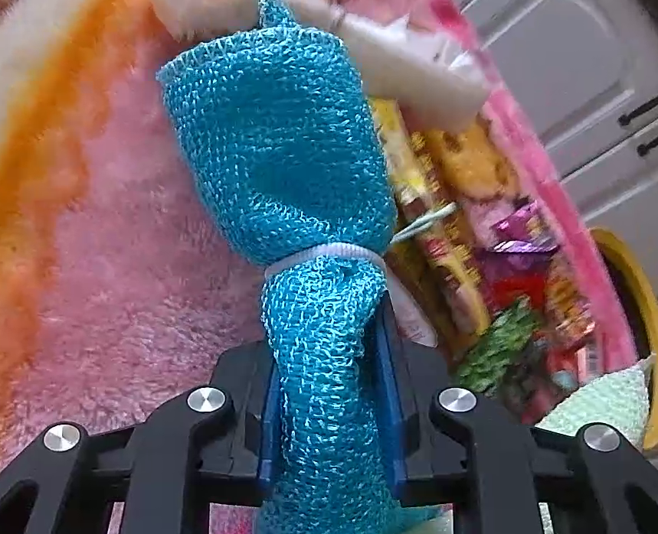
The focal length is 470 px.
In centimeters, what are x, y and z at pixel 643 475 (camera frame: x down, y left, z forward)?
(3.6, -5.0, 5.9)

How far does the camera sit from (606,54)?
66.5 centimetres

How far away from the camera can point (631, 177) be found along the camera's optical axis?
72.4cm

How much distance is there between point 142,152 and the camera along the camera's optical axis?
15.8 centimetres

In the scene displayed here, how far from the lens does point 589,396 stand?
0.125m

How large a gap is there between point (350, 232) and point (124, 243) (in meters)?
0.079

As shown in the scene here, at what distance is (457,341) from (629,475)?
125 mm

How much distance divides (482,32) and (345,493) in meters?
0.929

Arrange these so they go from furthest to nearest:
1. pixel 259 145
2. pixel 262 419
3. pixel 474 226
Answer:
pixel 474 226, pixel 259 145, pixel 262 419

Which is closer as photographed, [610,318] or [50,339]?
[50,339]

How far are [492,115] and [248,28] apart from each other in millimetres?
221

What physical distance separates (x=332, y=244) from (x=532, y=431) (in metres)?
0.059

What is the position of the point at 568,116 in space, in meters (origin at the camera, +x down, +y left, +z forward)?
(-0.267, -0.450, 0.767)

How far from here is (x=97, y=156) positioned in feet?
0.483

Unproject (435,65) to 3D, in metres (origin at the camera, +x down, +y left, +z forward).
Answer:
(-0.095, -0.051, 0.206)

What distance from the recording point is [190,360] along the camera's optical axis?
144mm

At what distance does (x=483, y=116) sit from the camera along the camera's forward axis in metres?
0.317

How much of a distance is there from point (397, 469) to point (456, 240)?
0.140 meters

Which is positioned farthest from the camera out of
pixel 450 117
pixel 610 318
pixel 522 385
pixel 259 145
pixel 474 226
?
pixel 610 318

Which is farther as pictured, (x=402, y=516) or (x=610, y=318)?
(x=610, y=318)

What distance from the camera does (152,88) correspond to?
168 millimetres

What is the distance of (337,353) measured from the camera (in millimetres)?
95

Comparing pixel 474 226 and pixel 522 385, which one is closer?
pixel 522 385
